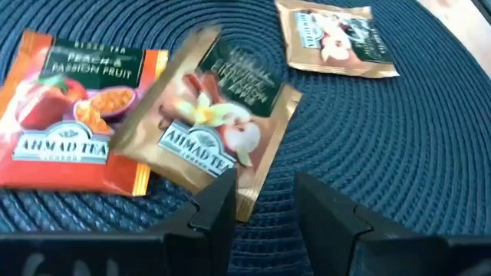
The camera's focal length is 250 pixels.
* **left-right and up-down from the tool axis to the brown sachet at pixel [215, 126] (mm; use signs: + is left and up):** [+25, +22]
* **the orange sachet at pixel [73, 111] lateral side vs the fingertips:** left
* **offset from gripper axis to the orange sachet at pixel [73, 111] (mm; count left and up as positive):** [+85, +31]
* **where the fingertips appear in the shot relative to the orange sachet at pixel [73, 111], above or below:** below
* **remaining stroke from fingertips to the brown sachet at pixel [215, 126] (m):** 0.013
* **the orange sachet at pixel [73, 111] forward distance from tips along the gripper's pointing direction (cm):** 0.7
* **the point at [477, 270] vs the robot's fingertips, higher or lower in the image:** lower
